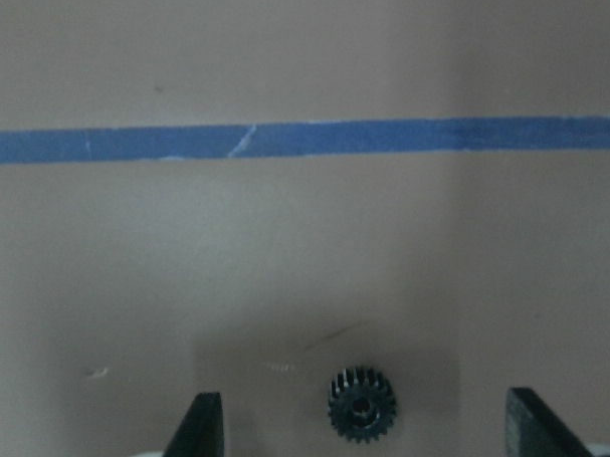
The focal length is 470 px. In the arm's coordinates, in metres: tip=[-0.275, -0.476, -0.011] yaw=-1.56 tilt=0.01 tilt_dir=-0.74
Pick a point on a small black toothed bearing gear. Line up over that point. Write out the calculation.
Small black toothed bearing gear: pixel (360, 395)
Where the gripper would land: (360, 400)
Error right in the picture ≈ -0.001 m
Error up in the picture ≈ 0.006 m
Picture right, in the arm's axes = (cos(yaw), sin(yaw)) = (cos(-1.56), sin(-1.56)) = (0.011, -1.000)
Picture up, in the arm's axes = (-sin(yaw), cos(yaw)) = (1.000, 0.011)
Move = error right × picture right + error up × picture up = -0.001 × (0.011, -1.000) + 0.006 × (1.000, 0.011) = (0.006, 0.001) m
Goal = tip + move = (-0.275, -0.476) + (0.006, 0.001) = (-0.269, -0.475) m
Distance to move = √(0.006² + 0.001²) = 0.006 m
Lined up before the move (within 0.02 m)? 0.006 < 0.02, so yes
